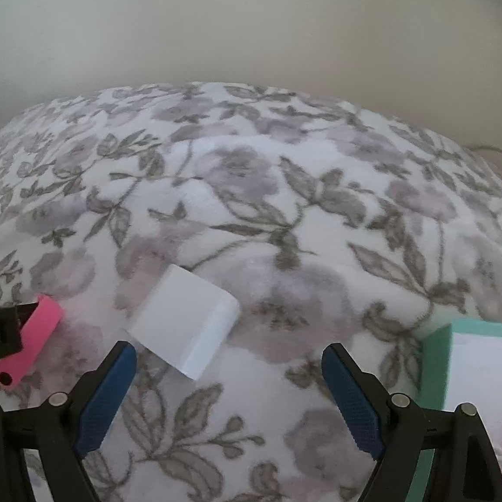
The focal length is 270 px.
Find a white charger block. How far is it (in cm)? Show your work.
Location: (184, 320)
Edges: (159, 356), (210, 282)
Span in pixels = √((210 - 159)² + (356 - 282)²) = 90 px
True span ≈ 4.0 cm
Distance = focal length × true span / span in pixels = 270 × 4.0 / 90 = 12.0 cm
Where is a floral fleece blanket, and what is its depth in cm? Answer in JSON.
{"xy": [346, 223], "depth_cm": 16.5}
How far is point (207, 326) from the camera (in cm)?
11.4
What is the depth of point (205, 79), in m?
0.34
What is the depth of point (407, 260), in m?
0.15
